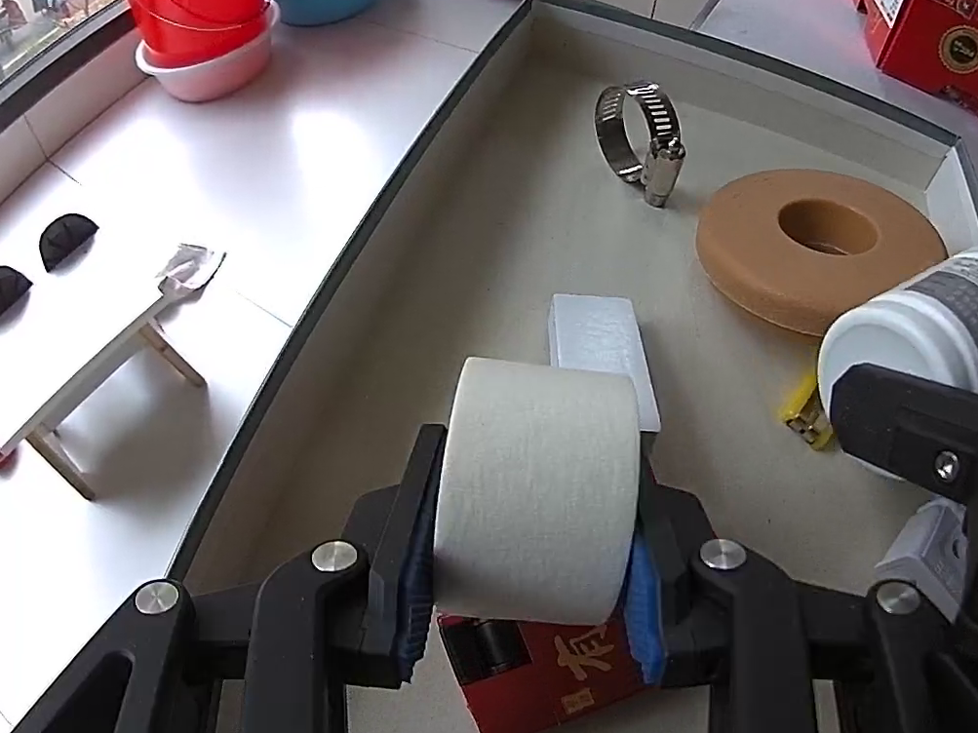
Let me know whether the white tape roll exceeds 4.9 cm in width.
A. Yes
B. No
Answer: B.
